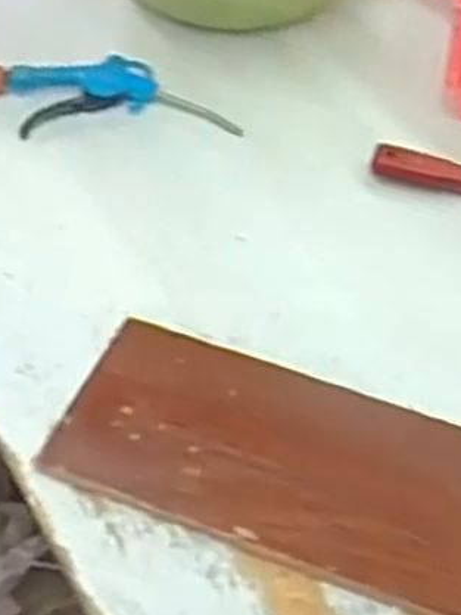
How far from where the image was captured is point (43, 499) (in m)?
0.751

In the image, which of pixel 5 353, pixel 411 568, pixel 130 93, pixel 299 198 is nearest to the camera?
pixel 411 568

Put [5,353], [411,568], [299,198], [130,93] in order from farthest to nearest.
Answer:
[130,93] → [299,198] → [5,353] → [411,568]

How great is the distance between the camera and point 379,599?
2.306 ft

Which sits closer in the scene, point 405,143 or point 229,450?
point 229,450

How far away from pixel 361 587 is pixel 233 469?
0.121 meters

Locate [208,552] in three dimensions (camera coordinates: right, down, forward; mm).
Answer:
(-15, 164, 726)

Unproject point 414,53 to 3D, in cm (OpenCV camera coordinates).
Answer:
(18.6, -25.6, 108.6)

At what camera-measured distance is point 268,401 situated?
0.792 m

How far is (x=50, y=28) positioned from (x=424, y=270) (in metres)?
0.473

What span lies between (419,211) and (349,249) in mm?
78

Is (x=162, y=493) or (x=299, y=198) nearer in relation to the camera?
(x=162, y=493)

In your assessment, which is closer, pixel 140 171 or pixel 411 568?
pixel 411 568

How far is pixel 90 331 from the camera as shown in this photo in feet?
2.792

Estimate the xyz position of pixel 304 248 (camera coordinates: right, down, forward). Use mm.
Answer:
(62, -49, 904)

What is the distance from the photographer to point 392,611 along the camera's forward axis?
27.36 inches

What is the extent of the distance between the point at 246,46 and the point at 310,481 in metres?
0.515

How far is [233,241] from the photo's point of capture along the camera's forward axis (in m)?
0.912

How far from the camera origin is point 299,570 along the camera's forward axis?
0.715 m

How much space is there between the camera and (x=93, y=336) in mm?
846

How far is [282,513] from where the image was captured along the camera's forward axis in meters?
0.738

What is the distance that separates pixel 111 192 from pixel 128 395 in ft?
0.772
